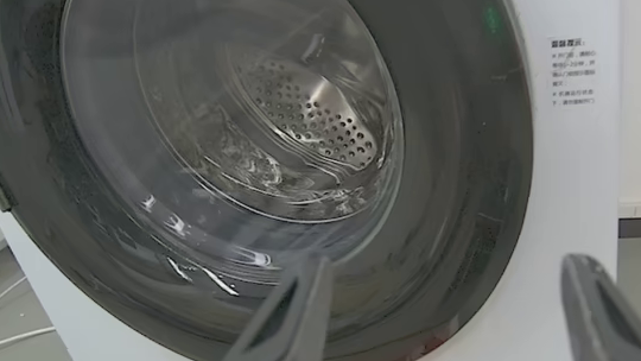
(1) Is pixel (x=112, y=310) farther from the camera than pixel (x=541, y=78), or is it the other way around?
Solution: That would be pixel (x=112, y=310).
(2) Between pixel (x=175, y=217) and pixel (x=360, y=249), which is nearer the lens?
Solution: That would be pixel (x=360, y=249).
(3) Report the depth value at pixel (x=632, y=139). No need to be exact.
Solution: Around 96 cm.
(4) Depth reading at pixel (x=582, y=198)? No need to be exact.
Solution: That's 43 cm.
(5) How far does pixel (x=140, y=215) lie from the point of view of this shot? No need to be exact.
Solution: Maybe 60 cm.
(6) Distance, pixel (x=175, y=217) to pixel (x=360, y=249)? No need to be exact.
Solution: Somewhere around 21 cm.
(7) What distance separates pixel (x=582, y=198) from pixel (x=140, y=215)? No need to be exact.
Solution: About 41 cm, straight-line.
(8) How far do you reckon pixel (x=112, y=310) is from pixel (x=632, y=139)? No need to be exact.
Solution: approx 84 cm
